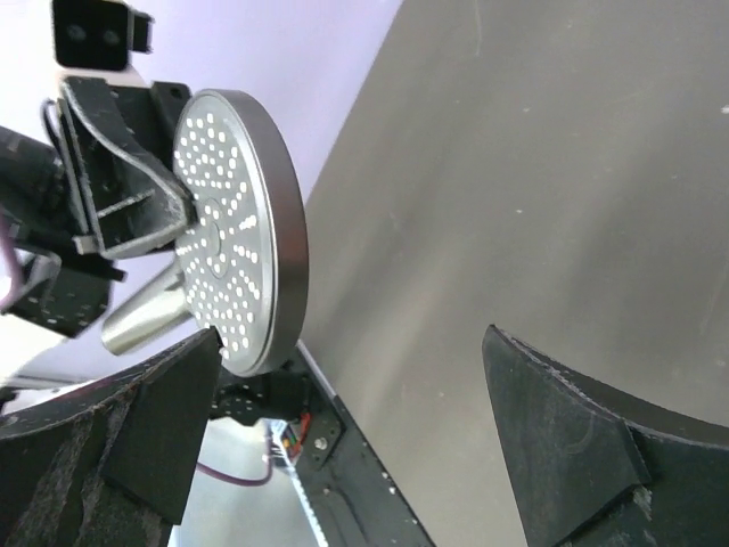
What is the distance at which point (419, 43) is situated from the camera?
612mm

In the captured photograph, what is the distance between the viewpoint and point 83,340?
72.8cm

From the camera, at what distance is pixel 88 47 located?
259 mm

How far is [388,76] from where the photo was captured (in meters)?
0.65

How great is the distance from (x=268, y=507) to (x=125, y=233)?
479mm

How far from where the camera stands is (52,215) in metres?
0.32

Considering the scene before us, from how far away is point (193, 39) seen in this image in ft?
2.03

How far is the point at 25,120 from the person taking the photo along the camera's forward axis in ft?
1.86

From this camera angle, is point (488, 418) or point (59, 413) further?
point (488, 418)

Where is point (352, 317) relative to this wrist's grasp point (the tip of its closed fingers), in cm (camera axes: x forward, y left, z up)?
(41.7, 1.1, -3.0)

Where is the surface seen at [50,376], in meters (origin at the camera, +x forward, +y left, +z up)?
(0.729, 0.519, -0.164)

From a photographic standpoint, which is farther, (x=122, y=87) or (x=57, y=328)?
(x=57, y=328)

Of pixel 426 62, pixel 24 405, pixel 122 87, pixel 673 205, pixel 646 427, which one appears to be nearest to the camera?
pixel 646 427

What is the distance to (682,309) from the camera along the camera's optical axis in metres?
0.29

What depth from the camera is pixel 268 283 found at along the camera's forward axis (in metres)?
0.15

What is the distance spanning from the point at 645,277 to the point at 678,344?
0.166ft

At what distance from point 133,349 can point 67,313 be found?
0.329 ft

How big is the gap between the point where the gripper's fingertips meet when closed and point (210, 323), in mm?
85

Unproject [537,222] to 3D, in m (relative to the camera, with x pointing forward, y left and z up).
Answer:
(0.390, -0.151, 0.048)

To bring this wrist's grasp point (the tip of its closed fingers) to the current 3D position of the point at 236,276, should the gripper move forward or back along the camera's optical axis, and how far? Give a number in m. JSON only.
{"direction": "forward", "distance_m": 0.023}

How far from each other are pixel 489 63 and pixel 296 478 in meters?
0.54

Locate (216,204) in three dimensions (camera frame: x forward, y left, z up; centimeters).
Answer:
(17.8, 5.9, 2.9)

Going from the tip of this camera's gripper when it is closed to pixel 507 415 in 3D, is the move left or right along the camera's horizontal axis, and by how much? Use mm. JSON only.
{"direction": "right", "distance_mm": 44}

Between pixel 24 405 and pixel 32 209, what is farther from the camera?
pixel 24 405

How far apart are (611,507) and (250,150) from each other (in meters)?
0.13

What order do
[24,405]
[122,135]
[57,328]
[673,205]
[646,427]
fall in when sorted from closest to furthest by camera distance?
[646,427] < [122,135] < [673,205] < [57,328] < [24,405]
